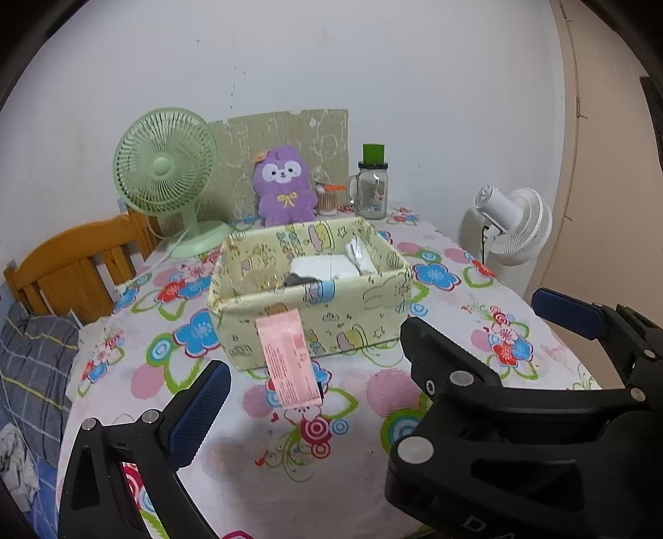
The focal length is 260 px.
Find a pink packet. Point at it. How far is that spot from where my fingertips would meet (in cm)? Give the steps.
Where the fingertips would meet: at (333, 356), depth ≈ 13.1 cm
Pink packet: at (279, 332), depth ≈ 21.6 cm
Ahead = object depth − fingertip depth = 21.6 − 13.1 = 8.5 cm
Right of the fingertips ≈ -4.7 cm
Down from the fingertips ≈ 0.2 cm
Straight-line distance = √(ahead² + right² + down²) = √(8.5² + (-4.7)² + 0.2²) = 9.7 cm
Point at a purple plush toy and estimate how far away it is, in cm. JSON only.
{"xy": [281, 184], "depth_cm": 52.7}
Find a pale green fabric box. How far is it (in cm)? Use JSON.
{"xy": [362, 311], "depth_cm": 24.3}
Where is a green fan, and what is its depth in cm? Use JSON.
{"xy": [164, 161], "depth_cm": 33.0}
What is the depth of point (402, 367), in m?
0.259
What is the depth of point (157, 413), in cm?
6.5
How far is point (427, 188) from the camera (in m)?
0.736
